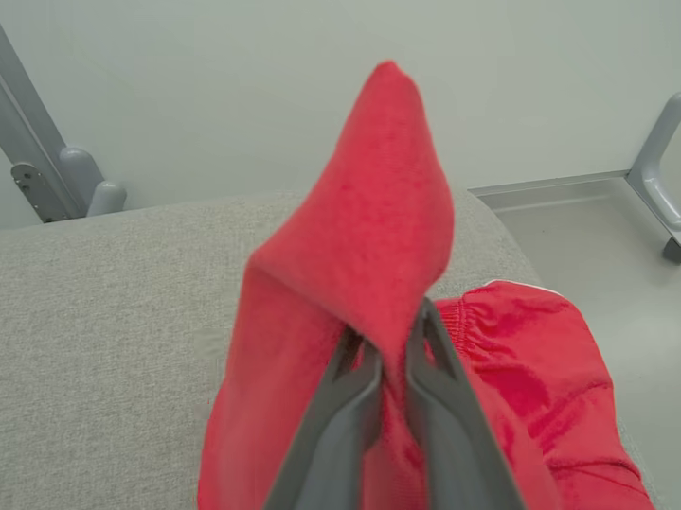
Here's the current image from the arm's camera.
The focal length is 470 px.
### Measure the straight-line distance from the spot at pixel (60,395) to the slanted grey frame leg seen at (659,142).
Between the spot at pixel (60,395) and the slanted grey frame leg seen at (659,142), the distance is 38.5 inches.

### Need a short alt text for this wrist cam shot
Gripper holding up red cloth

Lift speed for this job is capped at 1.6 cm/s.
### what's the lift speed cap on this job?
1.6 cm/s

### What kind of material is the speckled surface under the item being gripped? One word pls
Fabric

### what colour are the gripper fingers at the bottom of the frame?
dark grey

